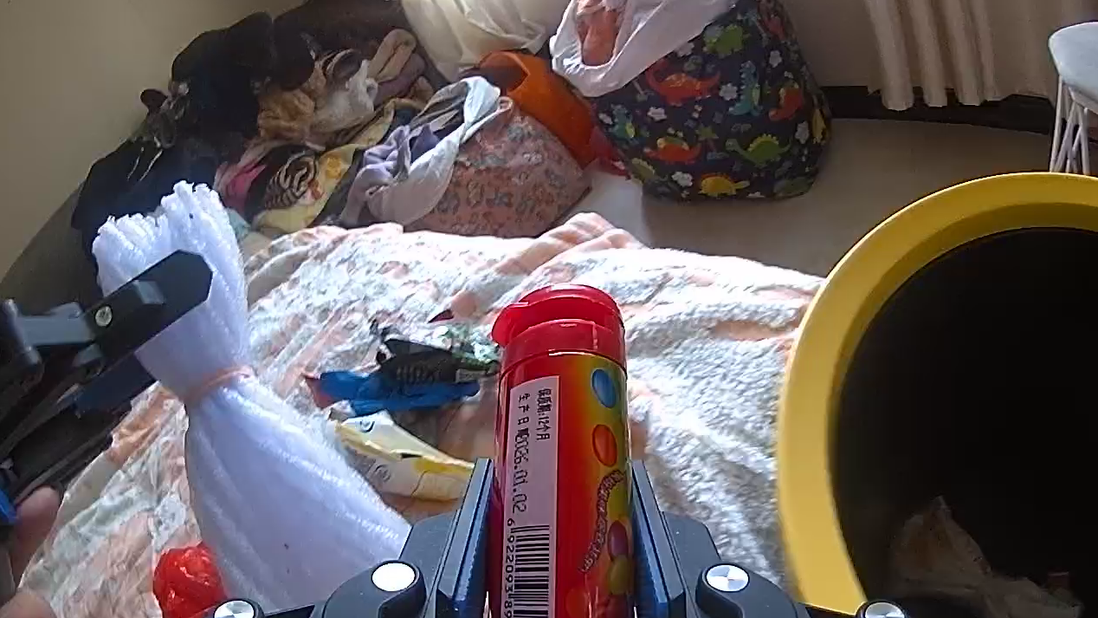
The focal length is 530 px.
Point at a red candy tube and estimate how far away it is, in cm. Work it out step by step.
Location: (563, 470)
Edge pixels: (490, 516), (631, 516)
Size in the image = 631 - 490 = 141 px
Actual size ≈ 2.7 cm
Depth = focal length · actual size / size in the image = 530 · 2.7 / 141 = 10.1 cm
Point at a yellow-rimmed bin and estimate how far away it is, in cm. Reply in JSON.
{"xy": [813, 434], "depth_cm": 15.9}
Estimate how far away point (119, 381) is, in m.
0.136
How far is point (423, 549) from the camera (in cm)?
8.7
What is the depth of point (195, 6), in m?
1.592
